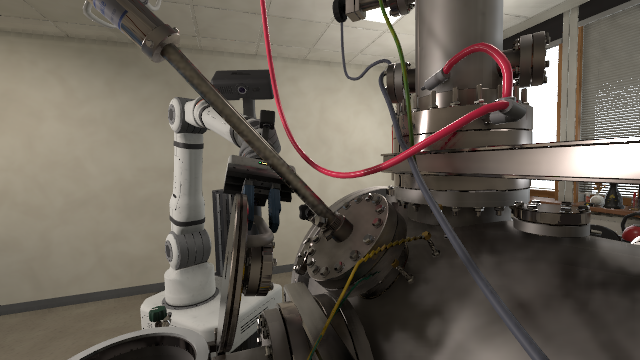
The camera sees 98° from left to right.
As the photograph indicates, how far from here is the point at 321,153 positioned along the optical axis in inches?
144.90

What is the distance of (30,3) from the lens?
2207mm

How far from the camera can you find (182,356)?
38.6 cm

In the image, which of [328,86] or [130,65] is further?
[328,86]

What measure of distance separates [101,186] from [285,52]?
248.4cm

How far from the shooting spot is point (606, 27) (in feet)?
7.605

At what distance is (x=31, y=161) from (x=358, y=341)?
375.8 centimetres

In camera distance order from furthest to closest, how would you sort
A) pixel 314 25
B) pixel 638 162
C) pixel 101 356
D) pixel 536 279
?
pixel 314 25 > pixel 101 356 > pixel 536 279 > pixel 638 162

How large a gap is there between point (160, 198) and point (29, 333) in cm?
150.6

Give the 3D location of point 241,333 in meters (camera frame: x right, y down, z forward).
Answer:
(-0.218, 0.426, 0.776)

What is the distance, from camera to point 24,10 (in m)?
2.297

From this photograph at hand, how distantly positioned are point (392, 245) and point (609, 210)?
2915 mm

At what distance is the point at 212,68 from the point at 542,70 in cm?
342.2

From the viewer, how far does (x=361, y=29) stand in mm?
2787

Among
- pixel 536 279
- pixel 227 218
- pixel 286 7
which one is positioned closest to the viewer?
pixel 536 279

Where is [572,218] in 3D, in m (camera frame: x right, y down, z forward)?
(0.267, 0.041, 0.295)

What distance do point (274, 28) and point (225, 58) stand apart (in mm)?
845

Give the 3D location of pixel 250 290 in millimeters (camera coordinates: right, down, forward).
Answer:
(-82, 130, 329)

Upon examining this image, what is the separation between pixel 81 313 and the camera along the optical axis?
272.0cm

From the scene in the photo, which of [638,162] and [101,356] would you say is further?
[101,356]

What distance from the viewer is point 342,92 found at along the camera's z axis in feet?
12.238

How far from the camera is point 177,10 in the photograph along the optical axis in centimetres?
235.8

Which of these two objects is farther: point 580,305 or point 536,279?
point 536,279
